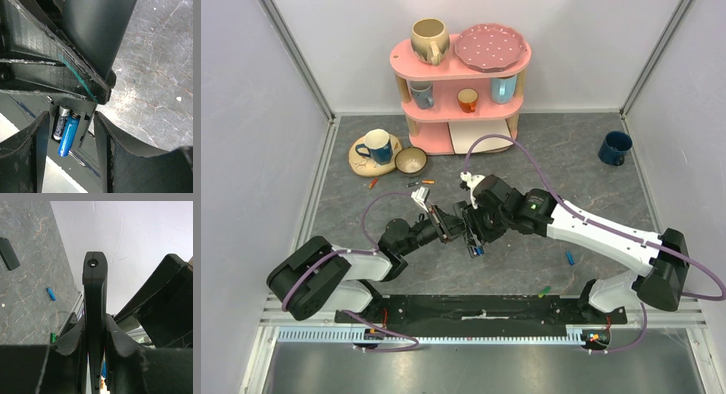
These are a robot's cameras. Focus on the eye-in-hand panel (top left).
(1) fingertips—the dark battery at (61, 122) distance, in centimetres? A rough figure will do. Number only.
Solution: 1
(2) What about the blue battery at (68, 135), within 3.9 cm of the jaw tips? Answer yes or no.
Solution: yes
